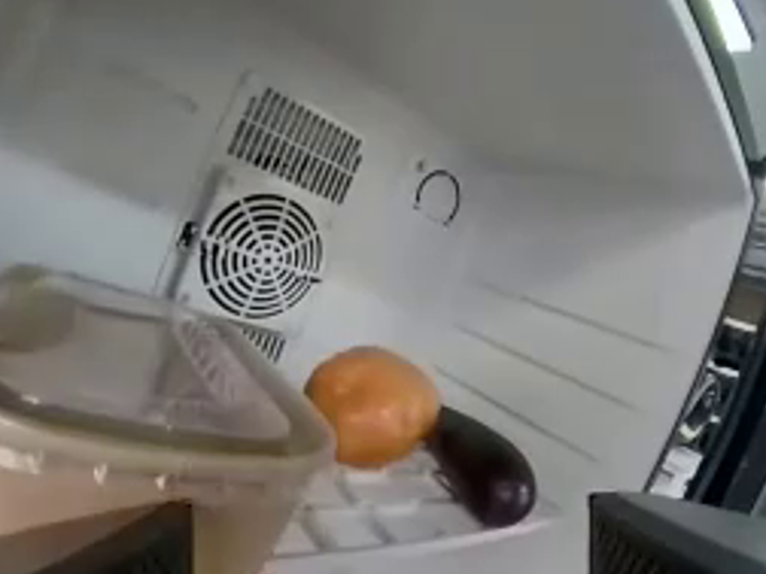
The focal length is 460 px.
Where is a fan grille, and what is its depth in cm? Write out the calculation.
Position in the image: (259, 256)
Endpoints: (259, 192), (259, 317)
Span in pixels = 317 - 192 = 125 px
True span ≈ 7.9 cm
Distance = focal length × true span / span in pixels = 460 × 7.9 / 125 = 29.1 cm
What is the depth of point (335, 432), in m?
0.221
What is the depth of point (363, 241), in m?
0.329
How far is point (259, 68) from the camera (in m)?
0.253
